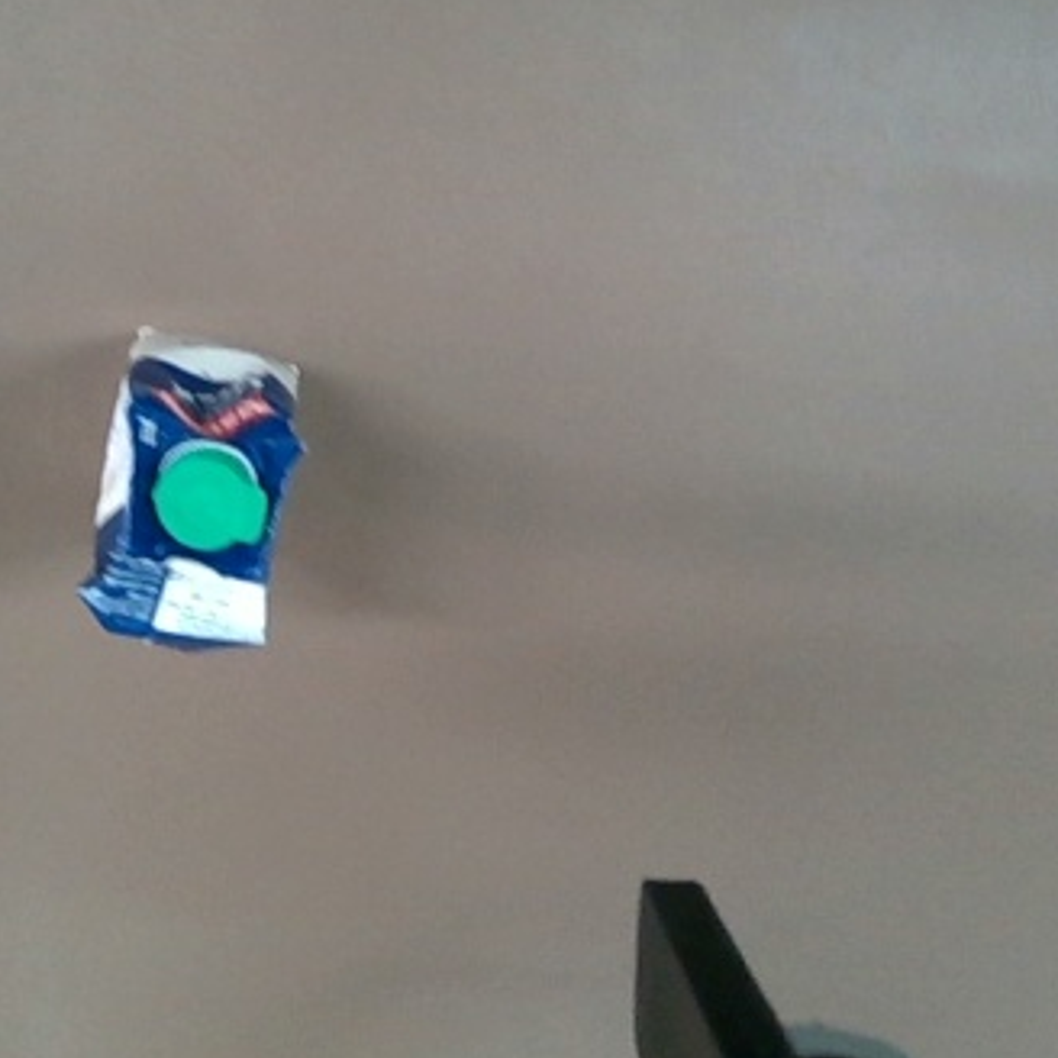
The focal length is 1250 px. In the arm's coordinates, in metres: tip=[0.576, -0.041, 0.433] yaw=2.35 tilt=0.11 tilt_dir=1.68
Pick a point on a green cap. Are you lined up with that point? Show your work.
Green cap: at (211, 501)
Going straight down, the gripper lands at: (261, 513)
Offset right in the image ≈ -0.016 m
Offset up in the image ≈ 0.004 m
Image right, in the arm's axes = (cos(yaw), sin(yaw)) = (cos(2.35), sin(2.35)) = (-0.703, 0.711)
Image up, in the arm's axes = (-sin(yaw), cos(yaw)) = (-0.711, -0.703)
Move = offset right × image right + offset up × image up = -0.016 × (-0.703, 0.711) + 0.004 × (-0.711, -0.703) = (0.008, -0.014) m
New position = tip + move = (0.576, -0.041) + (0.008, -0.014) = (0.584, -0.055) m
Distance to move = √(0.008² + (-0.014)²) = 0.016 m
Lined up (within 0.02 m)? 0.016 < 0.02, so yes
